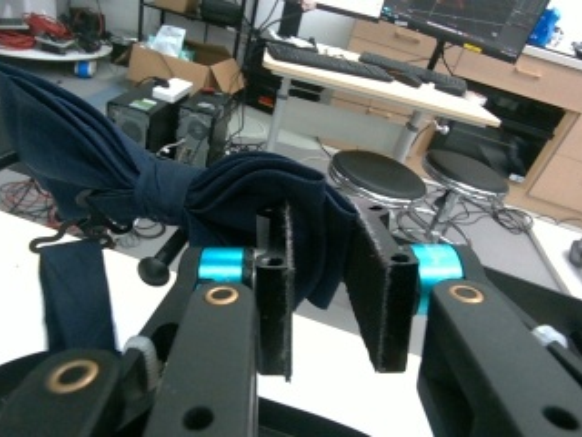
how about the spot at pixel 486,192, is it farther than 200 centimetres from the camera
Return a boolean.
false
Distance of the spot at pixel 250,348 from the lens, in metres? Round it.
0.06 metres or so.
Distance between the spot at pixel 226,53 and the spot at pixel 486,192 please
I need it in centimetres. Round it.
Just about 178 centimetres.
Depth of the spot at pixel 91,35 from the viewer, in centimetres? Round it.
It's about 242 centimetres away.
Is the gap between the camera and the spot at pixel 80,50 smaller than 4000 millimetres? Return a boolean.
true
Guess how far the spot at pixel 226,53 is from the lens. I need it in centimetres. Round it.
I'd estimate 241 centimetres.
